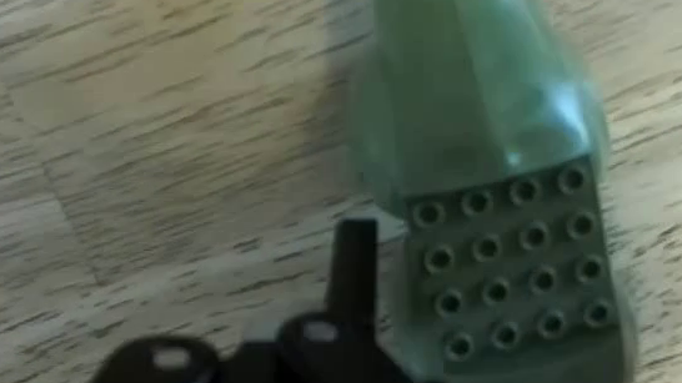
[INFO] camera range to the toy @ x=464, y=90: 15.0 cm.
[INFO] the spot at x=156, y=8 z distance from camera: 18.6 cm.
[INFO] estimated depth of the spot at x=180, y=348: 11.8 cm.
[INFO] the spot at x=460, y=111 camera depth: 15.0 cm.
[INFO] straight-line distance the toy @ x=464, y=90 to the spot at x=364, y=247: 3.1 cm.
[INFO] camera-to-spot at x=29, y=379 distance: 20.8 cm.
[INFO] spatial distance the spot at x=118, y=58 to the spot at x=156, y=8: 1.3 cm.
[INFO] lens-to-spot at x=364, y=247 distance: 14.9 cm.
